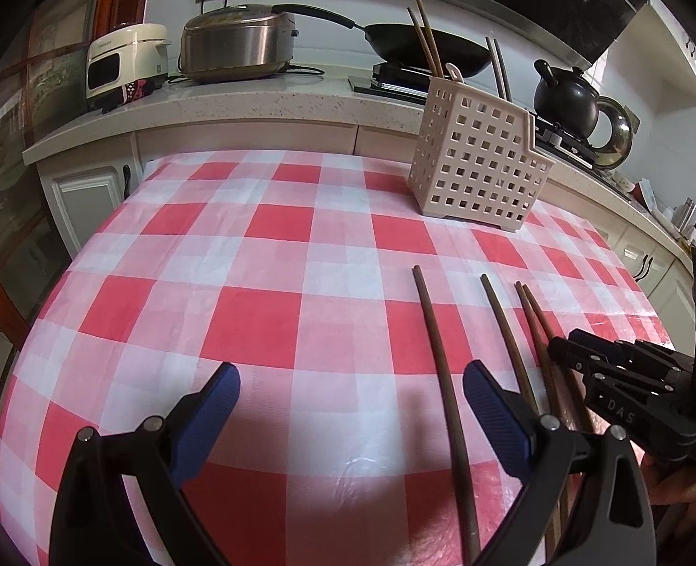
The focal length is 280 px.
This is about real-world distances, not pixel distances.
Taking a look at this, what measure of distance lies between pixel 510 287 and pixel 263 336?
0.210 meters

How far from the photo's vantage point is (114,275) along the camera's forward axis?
171mm

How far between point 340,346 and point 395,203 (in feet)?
0.645

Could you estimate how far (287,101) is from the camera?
31.2cm

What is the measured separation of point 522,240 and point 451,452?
0.281m

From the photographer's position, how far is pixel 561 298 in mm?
230

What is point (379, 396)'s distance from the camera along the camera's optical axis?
0.143 m

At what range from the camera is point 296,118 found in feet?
1.085

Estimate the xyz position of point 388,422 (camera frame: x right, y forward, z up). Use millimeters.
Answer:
(21, 132, -72)

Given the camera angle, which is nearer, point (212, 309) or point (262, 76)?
point (212, 309)

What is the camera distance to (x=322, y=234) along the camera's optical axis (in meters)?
0.240

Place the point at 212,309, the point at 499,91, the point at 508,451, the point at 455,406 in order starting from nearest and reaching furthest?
the point at 508,451
the point at 455,406
the point at 212,309
the point at 499,91

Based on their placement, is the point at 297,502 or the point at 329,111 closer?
the point at 297,502

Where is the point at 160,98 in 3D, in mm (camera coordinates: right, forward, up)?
(-323, 322, 317)

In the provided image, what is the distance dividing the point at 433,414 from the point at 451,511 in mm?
57

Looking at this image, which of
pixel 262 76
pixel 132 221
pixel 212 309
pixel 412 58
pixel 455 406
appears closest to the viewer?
pixel 455 406

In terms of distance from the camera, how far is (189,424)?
6.7 cm

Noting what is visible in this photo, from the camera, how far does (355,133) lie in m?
0.367

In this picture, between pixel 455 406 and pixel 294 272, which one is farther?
pixel 294 272

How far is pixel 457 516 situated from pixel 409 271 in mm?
177

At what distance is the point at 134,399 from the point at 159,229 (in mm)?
167

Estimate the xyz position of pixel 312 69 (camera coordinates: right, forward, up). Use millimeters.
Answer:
(-108, 653, 635)

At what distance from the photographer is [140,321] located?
0.149 meters
